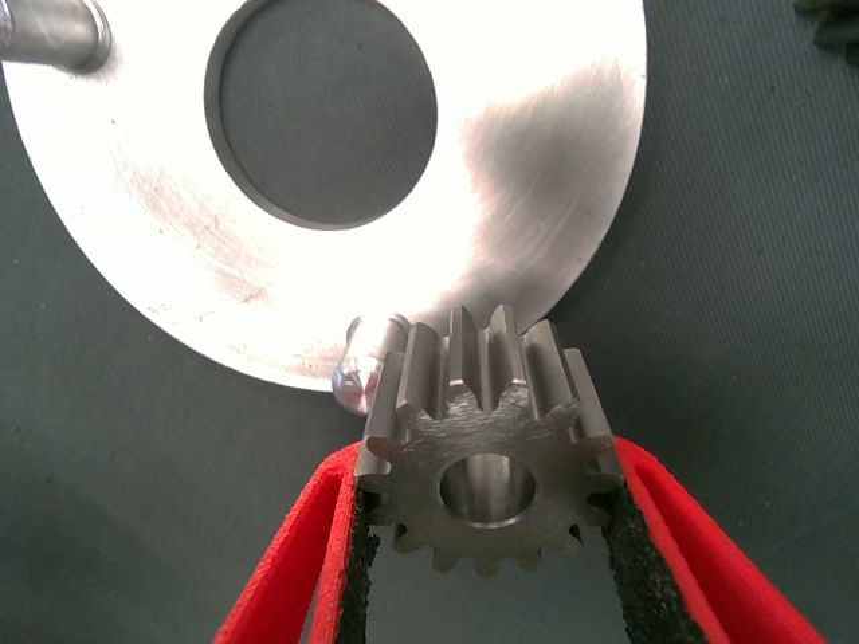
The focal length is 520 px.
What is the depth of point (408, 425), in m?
0.074
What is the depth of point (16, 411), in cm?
15.1
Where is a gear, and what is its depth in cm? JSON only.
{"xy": [463, 439], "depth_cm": 7.4}
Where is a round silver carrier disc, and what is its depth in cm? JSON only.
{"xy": [512, 207], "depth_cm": 11.5}
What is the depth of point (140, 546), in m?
0.170
